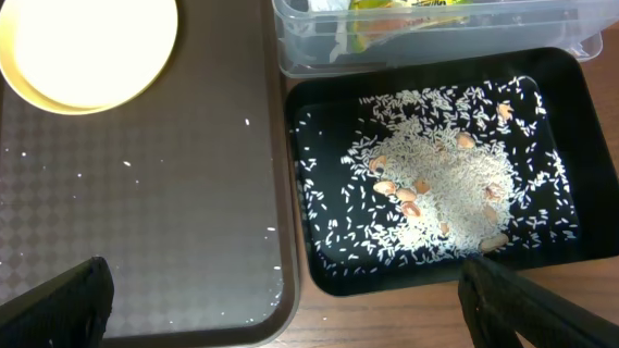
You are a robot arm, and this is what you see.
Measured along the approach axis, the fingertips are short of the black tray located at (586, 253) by 175 millimeters.
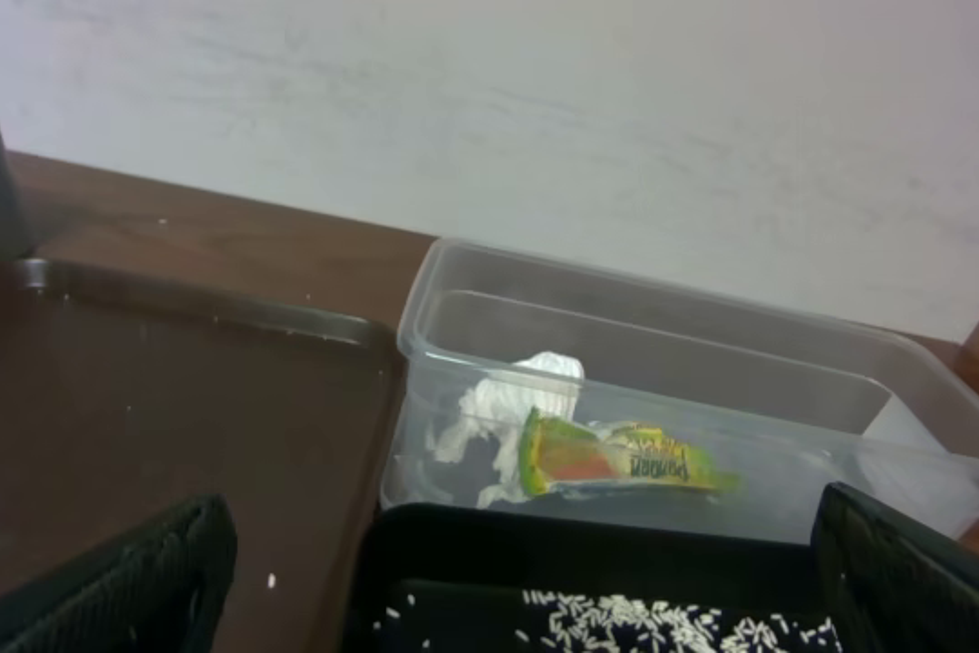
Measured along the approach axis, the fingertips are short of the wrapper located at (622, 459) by 154 millimeters.
